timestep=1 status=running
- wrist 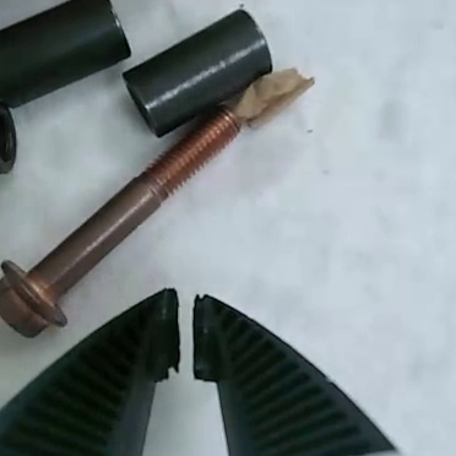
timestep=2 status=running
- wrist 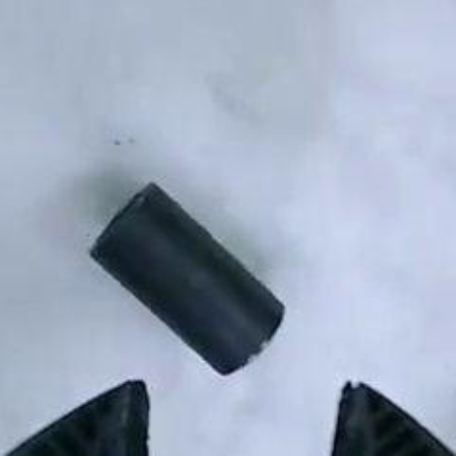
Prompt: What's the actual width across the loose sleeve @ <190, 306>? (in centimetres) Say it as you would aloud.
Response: two centimetres

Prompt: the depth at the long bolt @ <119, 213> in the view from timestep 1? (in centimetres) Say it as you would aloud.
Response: fourteen centimetres

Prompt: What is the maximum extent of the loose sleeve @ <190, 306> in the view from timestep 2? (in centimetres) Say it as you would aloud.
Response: four centimetres

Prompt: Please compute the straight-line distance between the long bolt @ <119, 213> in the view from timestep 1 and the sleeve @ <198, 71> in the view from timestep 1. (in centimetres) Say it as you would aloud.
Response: four centimetres

